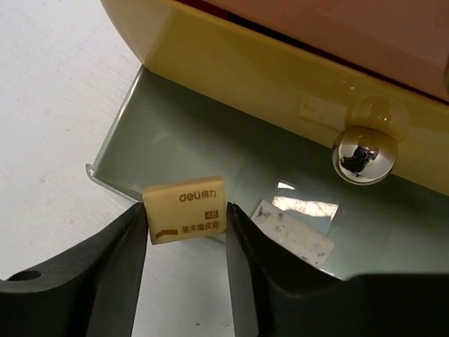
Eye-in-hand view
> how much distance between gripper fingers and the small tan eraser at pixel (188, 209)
0.3 in
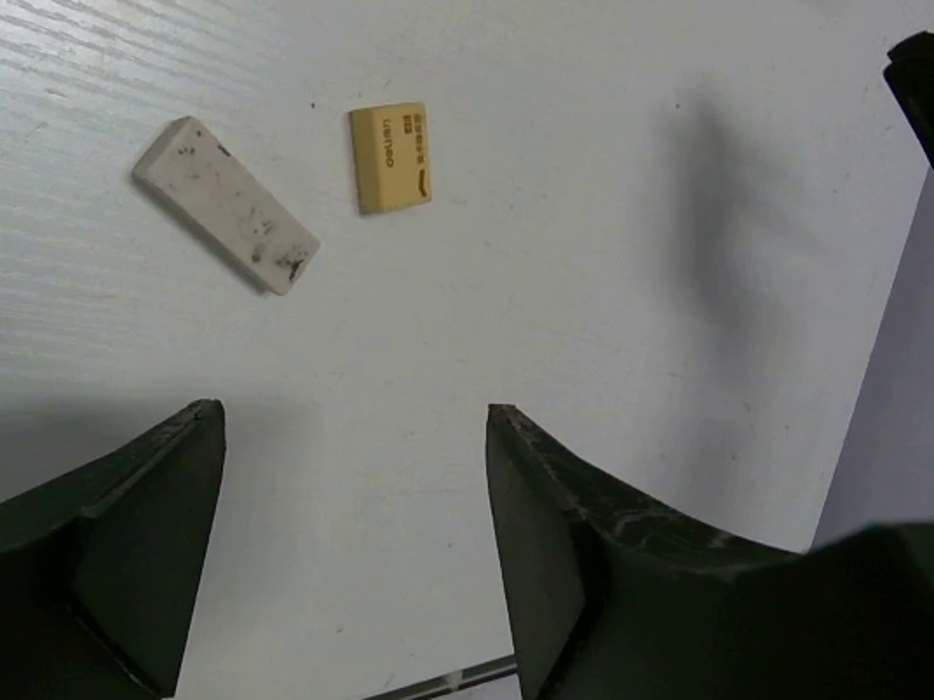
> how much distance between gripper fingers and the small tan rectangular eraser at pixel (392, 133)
4.1 in
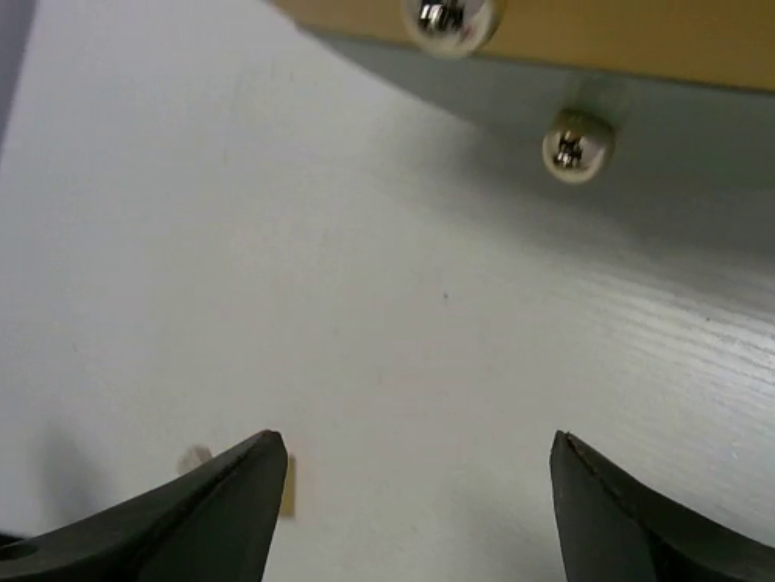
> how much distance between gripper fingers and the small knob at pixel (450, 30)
3.7 in
